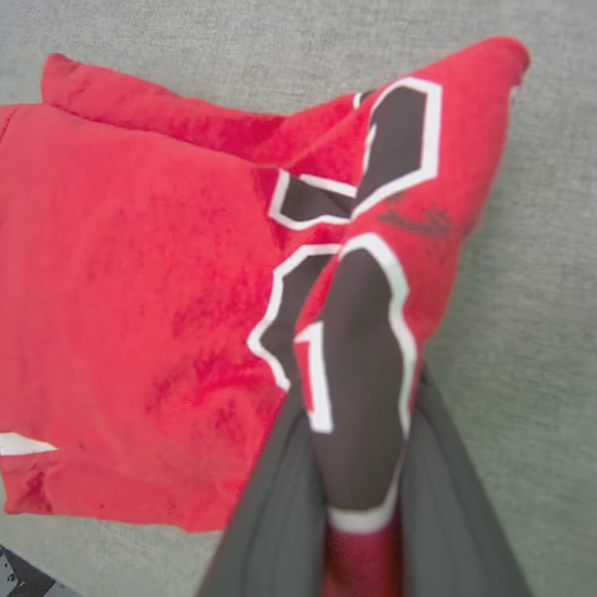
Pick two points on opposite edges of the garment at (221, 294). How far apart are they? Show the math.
Real span ≈ 15.7 cm
Opposite edges: (198, 530), (239, 111)
Span in pixels = √((239 - 198)² + (530 - 111)²) = 421 px
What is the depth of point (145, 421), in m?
0.128
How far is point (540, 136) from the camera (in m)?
0.137
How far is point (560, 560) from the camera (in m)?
0.121
